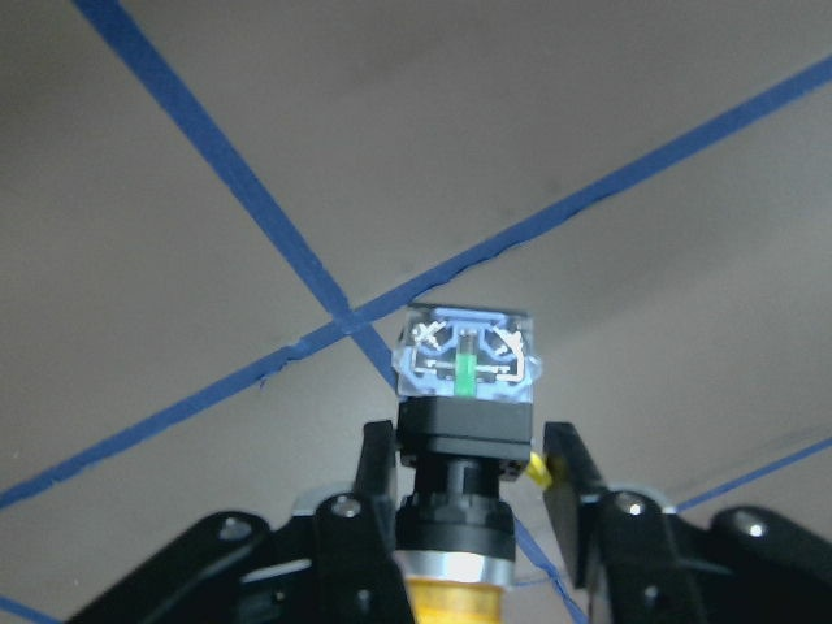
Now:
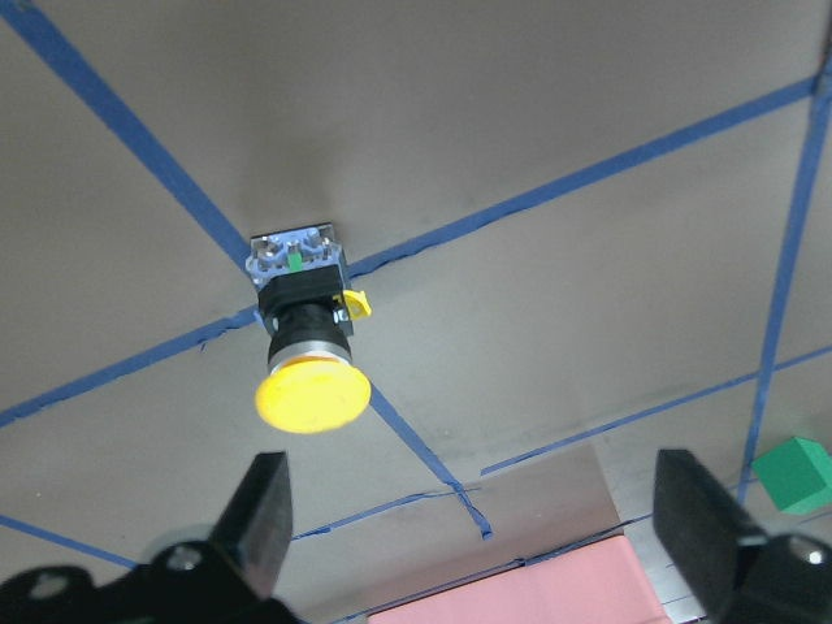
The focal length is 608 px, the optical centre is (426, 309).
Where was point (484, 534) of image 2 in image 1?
out of view
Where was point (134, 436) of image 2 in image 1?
[188, 506]
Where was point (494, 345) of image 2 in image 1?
[588, 376]
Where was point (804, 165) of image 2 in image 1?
out of view
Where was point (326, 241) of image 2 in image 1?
moved
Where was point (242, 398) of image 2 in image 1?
[304, 452]
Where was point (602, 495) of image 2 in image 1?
hidden
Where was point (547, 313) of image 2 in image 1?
[648, 332]
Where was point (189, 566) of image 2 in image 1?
on the gripper
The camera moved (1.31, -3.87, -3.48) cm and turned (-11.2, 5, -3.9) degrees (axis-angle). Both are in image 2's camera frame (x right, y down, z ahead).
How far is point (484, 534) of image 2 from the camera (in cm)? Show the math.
In image 1: out of view, so can't triangulate
Estimated depth ≈ 55.2 cm
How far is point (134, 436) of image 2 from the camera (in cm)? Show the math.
In image 1: (188, 506)
Lens distortion: small
With the camera's turn undone = (188, 506) rotated by (11.2, -5, 3.9) degrees = (127, 368)
Shift in y = 368 − 436 = -68 px
Pixels from centre = 368 − 309 = 59 px
Depth = (focal length × move down − pixels from centre × move ahead) ÷ shift = (608 × (-3.87) − 59 × (-3.48)) ÷ (-68) = (-2352.96 − (-205.32)) ÷ (-68) = -2147.64 ÷ (-68) = 31.6 cm
